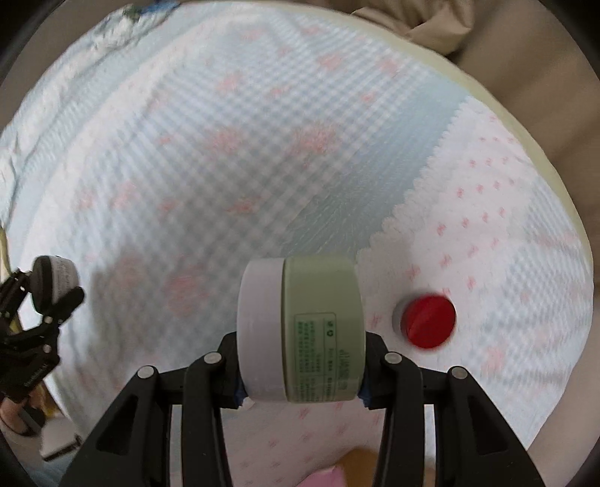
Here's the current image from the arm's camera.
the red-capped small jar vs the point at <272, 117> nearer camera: The red-capped small jar
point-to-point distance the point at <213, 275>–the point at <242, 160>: 133 mm
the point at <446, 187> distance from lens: 229 mm
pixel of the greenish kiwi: Not in frame
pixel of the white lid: <261, 331>
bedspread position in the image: <262, 149>
